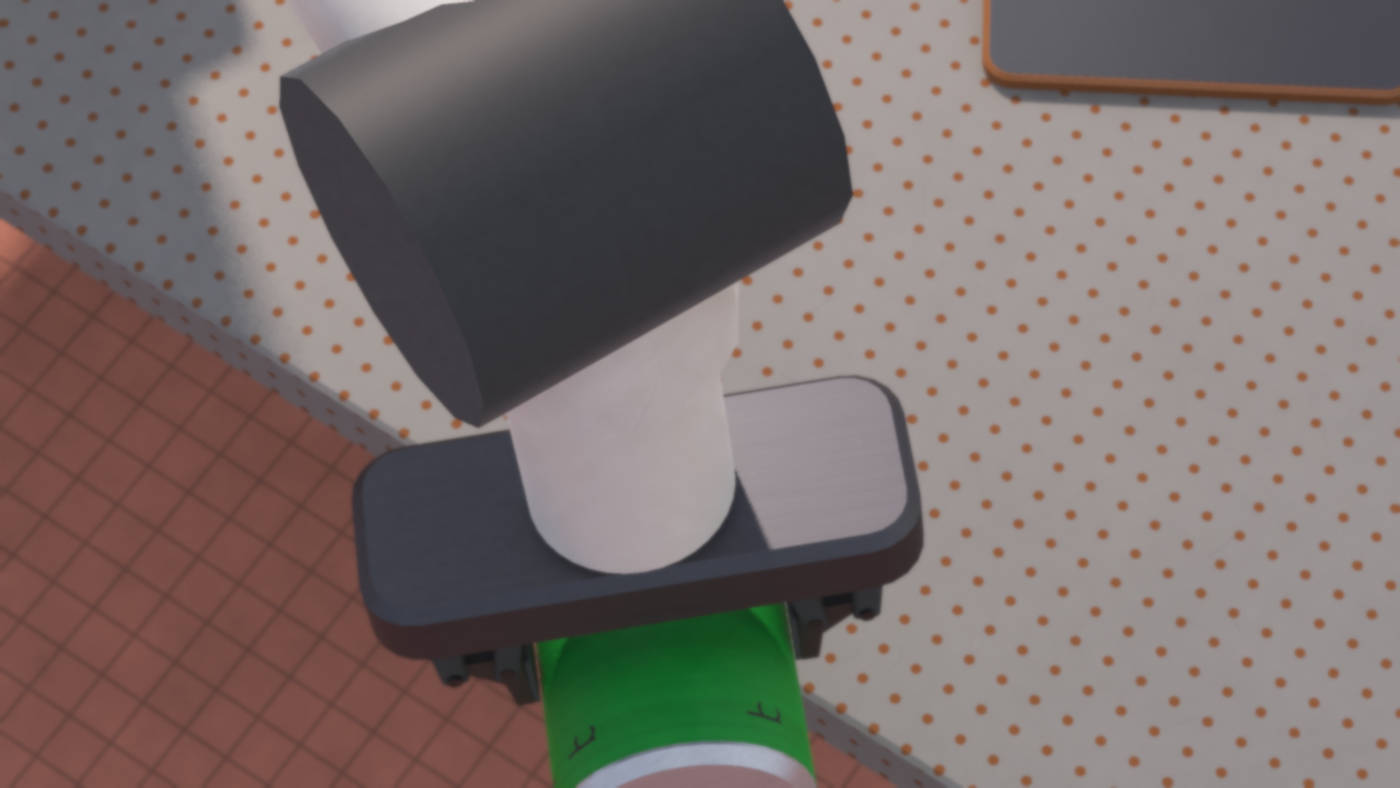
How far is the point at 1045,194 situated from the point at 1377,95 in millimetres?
118

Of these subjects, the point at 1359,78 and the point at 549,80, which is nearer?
the point at 549,80

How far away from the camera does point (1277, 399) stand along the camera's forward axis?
120.4 centimetres

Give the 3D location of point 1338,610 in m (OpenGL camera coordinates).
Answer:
(0.202, -0.069, -1.171)

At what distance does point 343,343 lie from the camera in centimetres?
121.3

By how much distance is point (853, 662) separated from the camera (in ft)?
3.81

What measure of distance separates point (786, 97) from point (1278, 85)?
0.43m

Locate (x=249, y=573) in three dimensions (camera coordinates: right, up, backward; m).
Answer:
(-0.237, -0.094, -1.941)

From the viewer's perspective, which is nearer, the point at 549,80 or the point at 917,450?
the point at 549,80

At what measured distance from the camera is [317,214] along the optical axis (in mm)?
1235

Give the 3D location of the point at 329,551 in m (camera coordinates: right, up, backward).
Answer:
(-0.195, -0.083, -1.947)

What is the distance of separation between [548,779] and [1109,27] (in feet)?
2.43

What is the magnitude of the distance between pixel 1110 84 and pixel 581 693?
13.03 inches

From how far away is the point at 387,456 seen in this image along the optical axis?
3.338 feet

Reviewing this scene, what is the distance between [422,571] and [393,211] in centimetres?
18.5

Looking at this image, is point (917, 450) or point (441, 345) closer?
point (441, 345)

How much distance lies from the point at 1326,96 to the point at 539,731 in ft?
2.52

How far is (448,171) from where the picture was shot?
829mm

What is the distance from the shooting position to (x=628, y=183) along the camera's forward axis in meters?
0.84

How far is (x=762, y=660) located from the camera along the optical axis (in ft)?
3.42

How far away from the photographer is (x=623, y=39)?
0.84 meters
